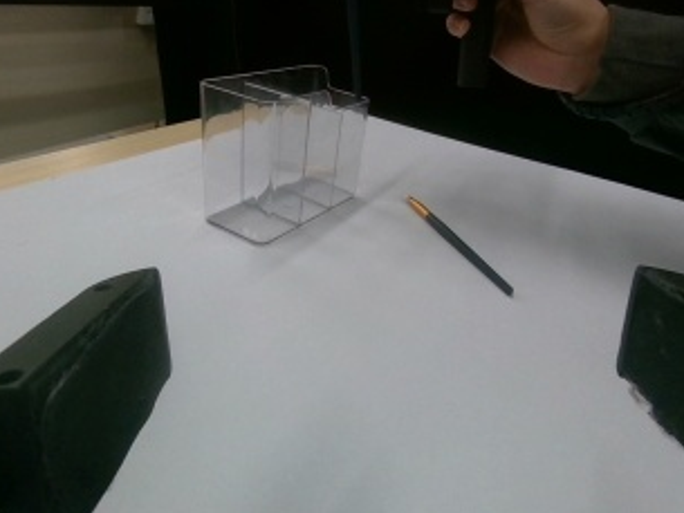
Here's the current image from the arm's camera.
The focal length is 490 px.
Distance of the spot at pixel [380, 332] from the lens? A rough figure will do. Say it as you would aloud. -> Twenty-seven centimetres
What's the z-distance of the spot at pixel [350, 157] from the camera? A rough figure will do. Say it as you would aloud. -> Forty centimetres
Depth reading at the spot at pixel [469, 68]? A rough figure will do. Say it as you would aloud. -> Thirty-eight centimetres
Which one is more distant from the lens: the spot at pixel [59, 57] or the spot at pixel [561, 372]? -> The spot at pixel [59, 57]
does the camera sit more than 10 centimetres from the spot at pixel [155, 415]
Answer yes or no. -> Yes
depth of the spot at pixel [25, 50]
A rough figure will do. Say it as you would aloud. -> One hundred thirty-five centimetres
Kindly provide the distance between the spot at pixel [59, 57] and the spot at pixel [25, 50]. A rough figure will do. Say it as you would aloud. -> Ten centimetres
